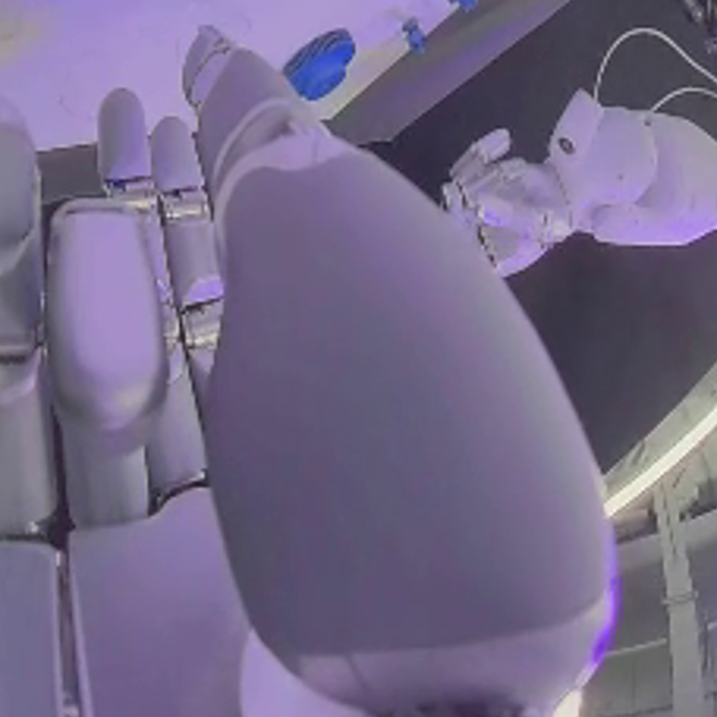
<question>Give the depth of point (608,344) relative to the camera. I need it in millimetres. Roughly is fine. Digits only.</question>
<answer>1063</answer>
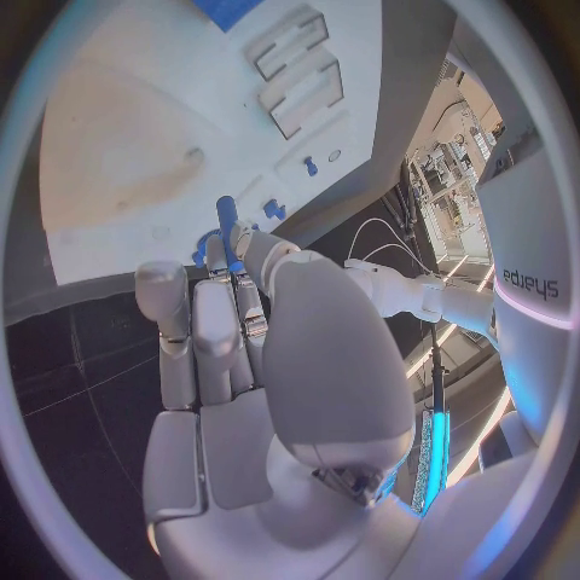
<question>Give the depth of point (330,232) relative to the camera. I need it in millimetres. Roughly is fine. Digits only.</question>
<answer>725</answer>
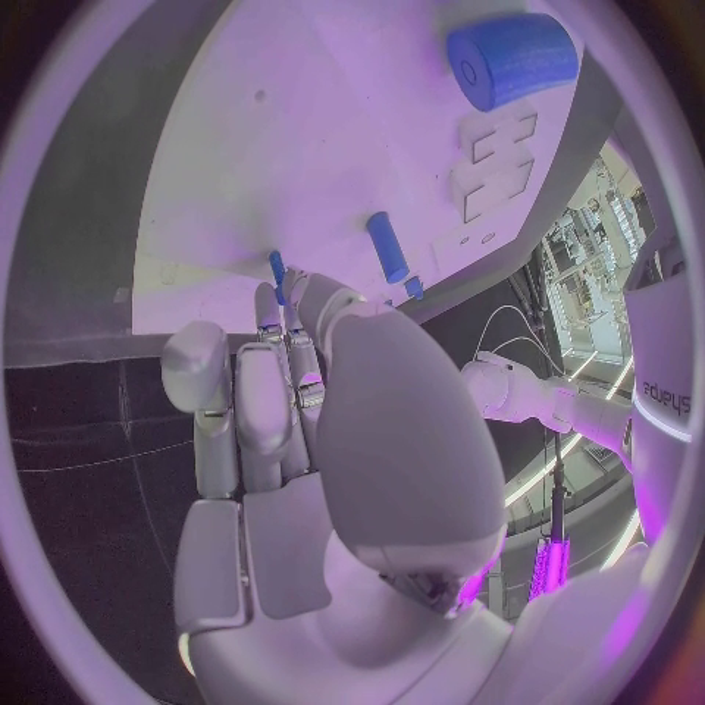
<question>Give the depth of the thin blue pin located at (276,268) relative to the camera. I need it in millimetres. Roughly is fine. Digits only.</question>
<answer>117</answer>
